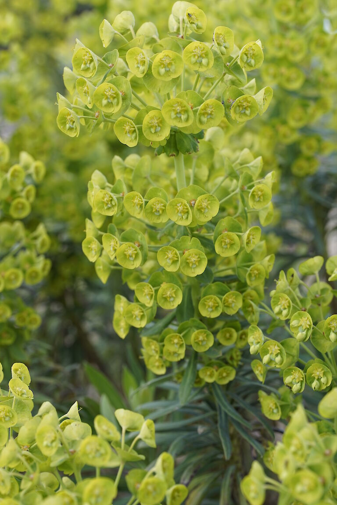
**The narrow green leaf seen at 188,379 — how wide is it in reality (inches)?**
Approx. 0.3 inches.

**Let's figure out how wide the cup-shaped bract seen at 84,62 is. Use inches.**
Approx. 0.5 inches.

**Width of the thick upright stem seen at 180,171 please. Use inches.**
Approx. 0.2 inches.

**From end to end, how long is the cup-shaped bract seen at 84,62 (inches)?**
Approx. 0.8 inches.

